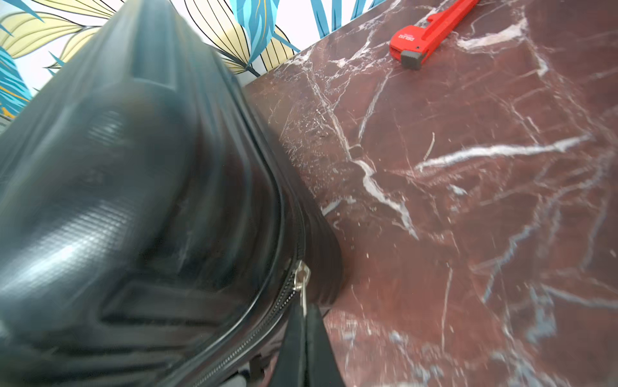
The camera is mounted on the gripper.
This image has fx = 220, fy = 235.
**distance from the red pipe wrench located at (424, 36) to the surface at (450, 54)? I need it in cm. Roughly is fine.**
4 cm

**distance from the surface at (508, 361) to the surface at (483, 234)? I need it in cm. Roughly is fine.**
9 cm

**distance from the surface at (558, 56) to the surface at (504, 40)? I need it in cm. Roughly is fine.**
6 cm

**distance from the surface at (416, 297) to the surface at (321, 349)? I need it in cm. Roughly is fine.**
16 cm

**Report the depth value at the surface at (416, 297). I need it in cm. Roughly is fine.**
19 cm

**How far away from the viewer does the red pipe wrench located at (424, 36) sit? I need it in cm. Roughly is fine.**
29 cm

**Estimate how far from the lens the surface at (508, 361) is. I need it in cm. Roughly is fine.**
16 cm

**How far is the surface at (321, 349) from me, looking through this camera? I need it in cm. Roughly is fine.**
7 cm

